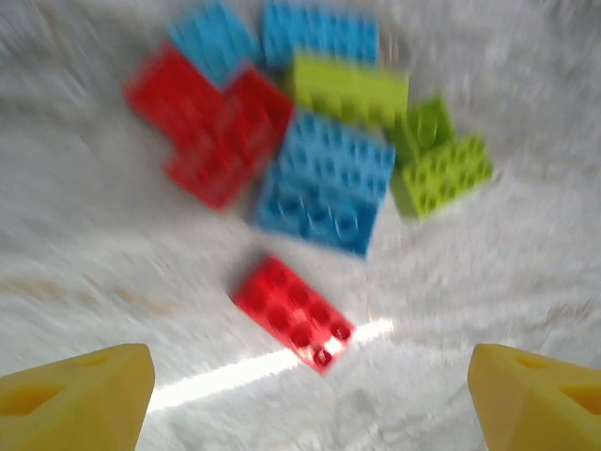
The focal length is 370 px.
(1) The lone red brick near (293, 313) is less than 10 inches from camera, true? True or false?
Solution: True.
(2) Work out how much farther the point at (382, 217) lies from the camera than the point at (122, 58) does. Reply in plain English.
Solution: Estimated 2.1 inches.
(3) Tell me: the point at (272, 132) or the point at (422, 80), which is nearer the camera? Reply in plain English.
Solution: The closer one is the point at (272, 132).
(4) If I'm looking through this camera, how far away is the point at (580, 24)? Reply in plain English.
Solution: 11.2 inches from the camera.
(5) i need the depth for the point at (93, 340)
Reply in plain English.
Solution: Maybe 6.9 inches.
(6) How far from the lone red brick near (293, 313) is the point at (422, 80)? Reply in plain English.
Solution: I'd say 6.6 inches.
